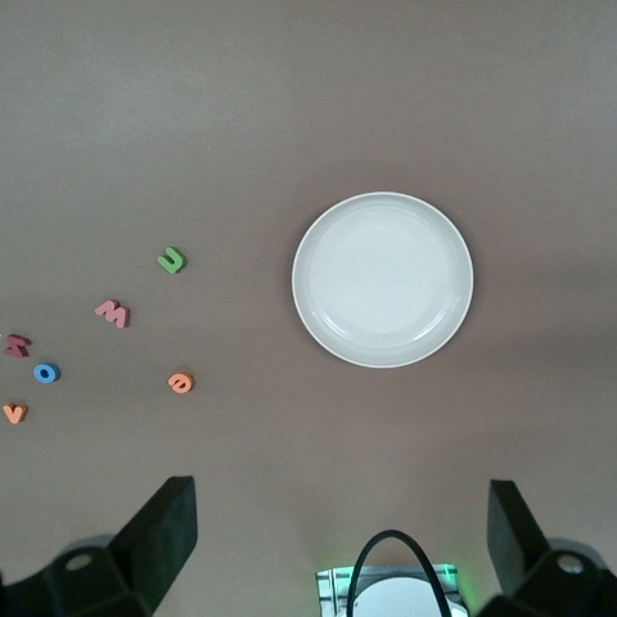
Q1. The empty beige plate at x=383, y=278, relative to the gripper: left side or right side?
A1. Right

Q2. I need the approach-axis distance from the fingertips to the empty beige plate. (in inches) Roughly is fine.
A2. Roughly 16 inches

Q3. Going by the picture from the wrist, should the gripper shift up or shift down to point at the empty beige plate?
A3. Up

